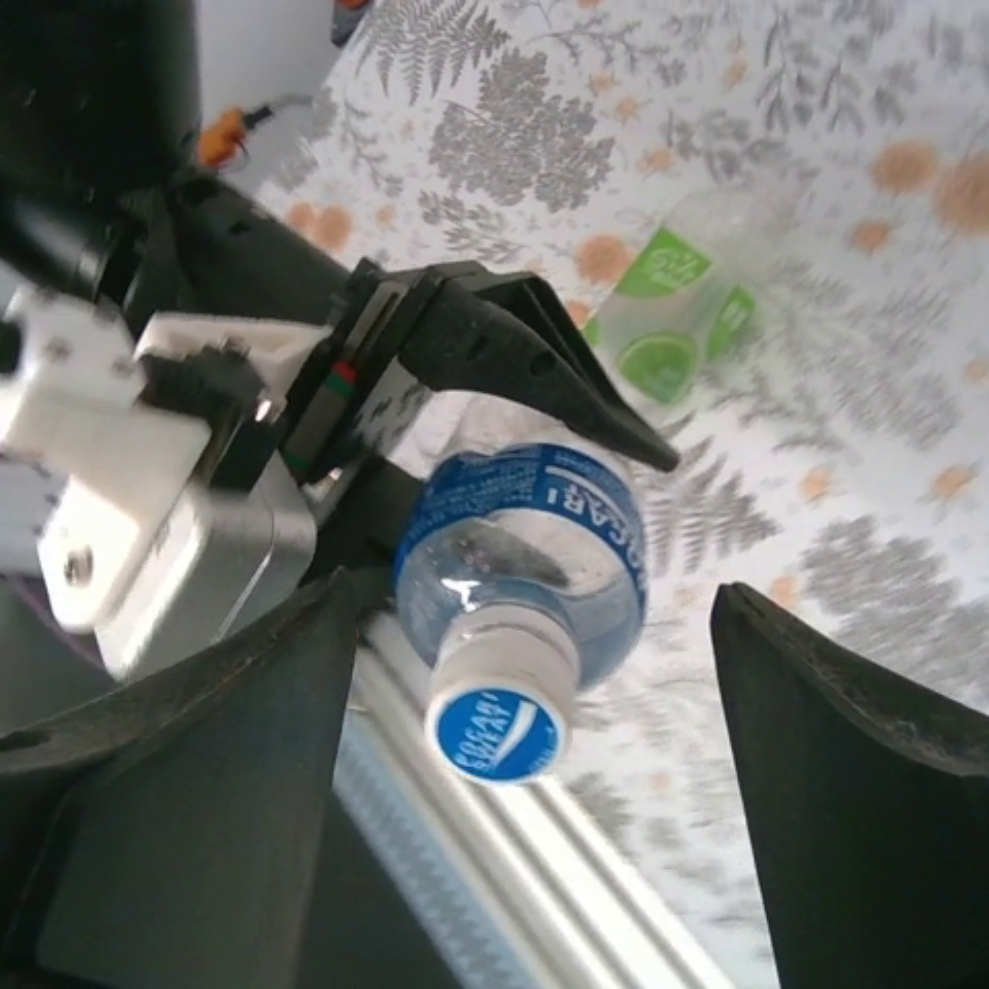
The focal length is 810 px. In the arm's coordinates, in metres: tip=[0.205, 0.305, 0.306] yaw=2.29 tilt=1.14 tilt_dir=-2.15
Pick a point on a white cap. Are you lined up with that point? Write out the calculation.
White cap: at (505, 678)
Going straight down, the gripper lands at: (644, 608)
Error right in the picture ≈ -0.011 m
Error up in the picture ≈ -0.016 m
Picture right, in the arm's axes = (cos(yaw), sin(yaw)) = (cos(2.29), sin(2.29)) = (-0.659, 0.752)
Picture up, in the arm's axes = (-sin(yaw), cos(yaw)) = (-0.752, -0.659)
Move = error right × picture right + error up × picture up = -0.011 × (-0.659, 0.752) + (-0.016) × (-0.752, -0.659) = (0.019, 0.002) m
New position = tip + move = (0.205, 0.305) + (0.019, 0.002) = (0.224, 0.307) m
Length of the move = √(0.019² + 0.002²) = 0.019 m
Lined up (within 0.02 m)? 0.019 < 0.02, so yes
